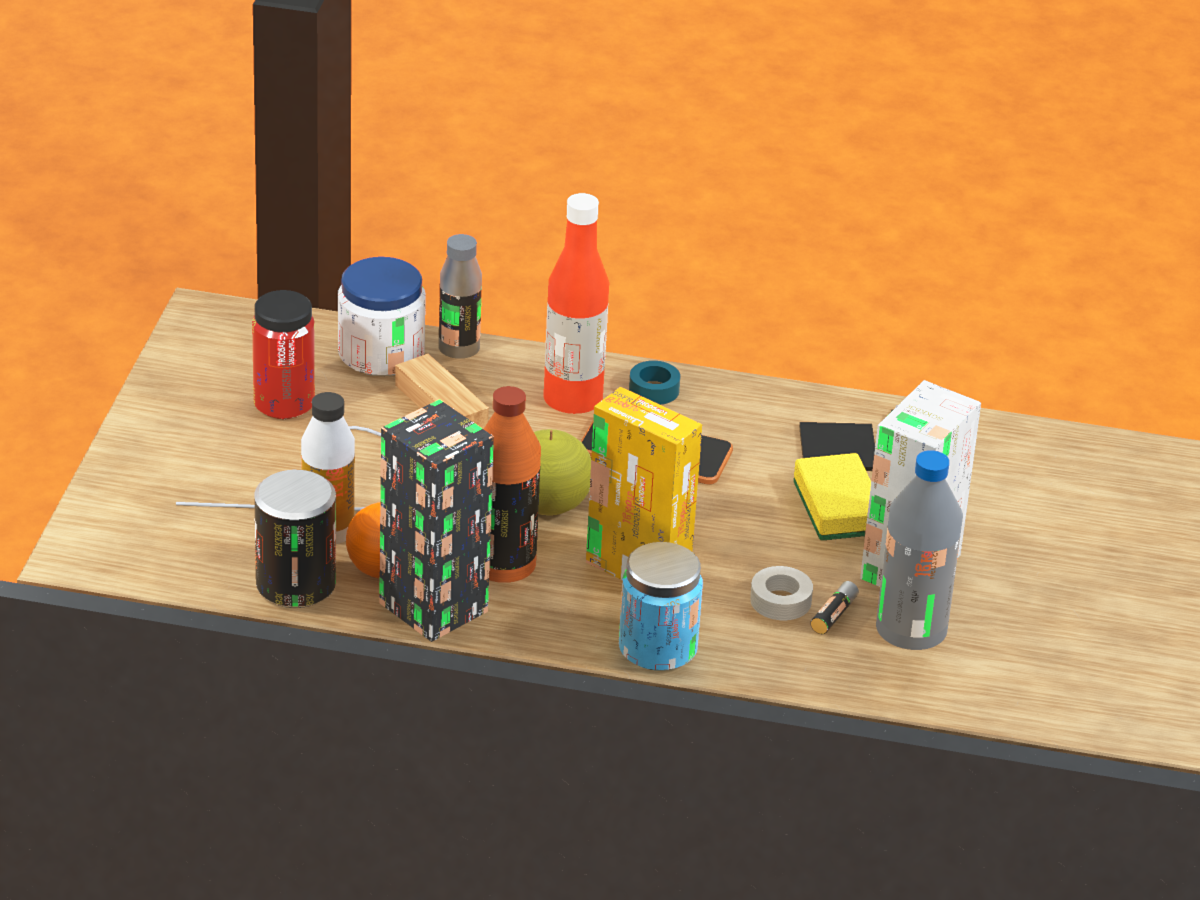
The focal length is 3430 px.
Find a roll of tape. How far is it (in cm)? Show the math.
Pixel: (784, 583)
Edges: (751, 593), (812, 593)
Span in the image = 812 − 751 = 61 px
Physical span ≈ 5.7 cm
Depth = focal length × physical span / span in the image = 3430 × 5.7 / 61 = 320.5 cm
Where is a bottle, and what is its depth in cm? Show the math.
Pixel: (577, 315)
Edges: (547, 302), (607, 305)
Span in the image = √((607 − 547)² + (305 − 302)²) = 60 px
Physical span ≈ 5.9 cm
Depth = focal length × physical span / span in the image = 3430 × 5.9 / 60 = 337.3 cm
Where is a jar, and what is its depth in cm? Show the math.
Pixel: (283, 354)
Edges: (283, 290), (283, 418)
Span in the image = 418 − 290 = 128 px
Physical span ≈ 12.8 cm
Depth = focal length × physical span / span in the image = 3430 × 12.8 / 128 = 343.0 cm
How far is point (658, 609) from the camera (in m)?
3.06
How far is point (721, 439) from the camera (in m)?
3.39
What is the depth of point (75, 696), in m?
2.90
